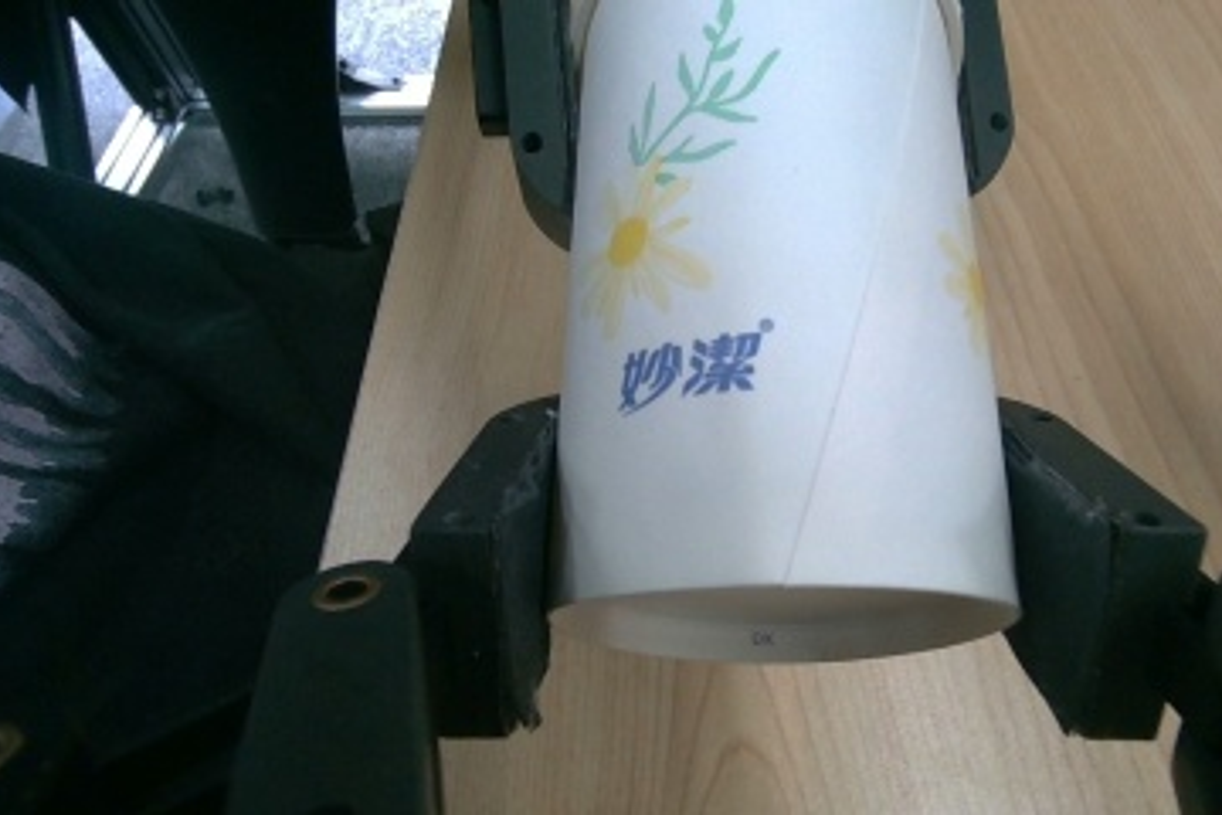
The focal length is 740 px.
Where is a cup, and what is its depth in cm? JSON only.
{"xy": [782, 422], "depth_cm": 6.9}
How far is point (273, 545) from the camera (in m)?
0.23
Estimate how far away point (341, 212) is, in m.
0.42
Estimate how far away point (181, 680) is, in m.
0.20
